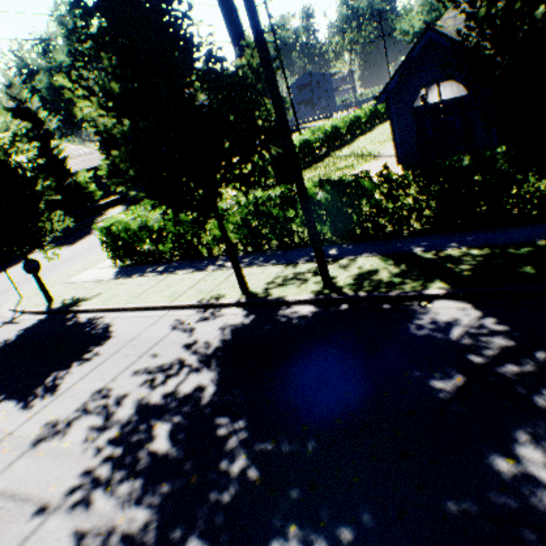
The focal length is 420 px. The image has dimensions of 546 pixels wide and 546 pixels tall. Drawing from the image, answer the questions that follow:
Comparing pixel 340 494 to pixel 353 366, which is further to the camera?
pixel 353 366

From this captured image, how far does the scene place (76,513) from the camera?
5.63 metres

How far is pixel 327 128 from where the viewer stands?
33.6 metres

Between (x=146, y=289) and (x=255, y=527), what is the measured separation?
976 centimetres

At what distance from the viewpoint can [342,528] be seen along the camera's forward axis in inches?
162

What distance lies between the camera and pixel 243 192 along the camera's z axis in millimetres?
9869

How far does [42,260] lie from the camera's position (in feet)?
77.4

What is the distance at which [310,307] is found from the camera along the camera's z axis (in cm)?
901

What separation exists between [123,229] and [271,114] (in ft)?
27.7

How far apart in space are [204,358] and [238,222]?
19.8ft

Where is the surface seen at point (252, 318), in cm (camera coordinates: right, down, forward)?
(-41, 101, 942)

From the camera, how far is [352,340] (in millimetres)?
7286

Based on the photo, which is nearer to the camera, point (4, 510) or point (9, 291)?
point (4, 510)

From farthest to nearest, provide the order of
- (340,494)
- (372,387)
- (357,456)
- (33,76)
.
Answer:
(33,76), (372,387), (357,456), (340,494)

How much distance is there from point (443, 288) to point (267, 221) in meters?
6.29

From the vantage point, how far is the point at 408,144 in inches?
724

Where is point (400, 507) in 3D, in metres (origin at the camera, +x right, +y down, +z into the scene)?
(1.31, 2.42, 4.09)

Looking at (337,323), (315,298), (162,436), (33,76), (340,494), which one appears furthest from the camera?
(33,76)

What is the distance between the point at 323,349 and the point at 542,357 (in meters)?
3.46

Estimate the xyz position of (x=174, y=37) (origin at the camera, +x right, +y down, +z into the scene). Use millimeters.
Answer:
(-1788, -4408, 8320)

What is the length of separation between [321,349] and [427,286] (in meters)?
2.54

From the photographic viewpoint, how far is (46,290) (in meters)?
15.0
